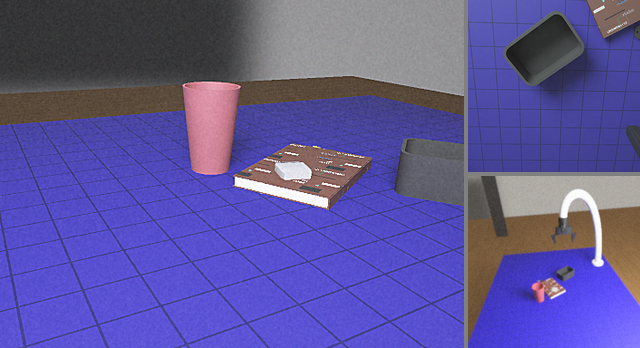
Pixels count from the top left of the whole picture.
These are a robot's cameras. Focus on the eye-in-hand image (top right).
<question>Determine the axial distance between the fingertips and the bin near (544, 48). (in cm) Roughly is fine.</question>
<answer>27cm.</answer>
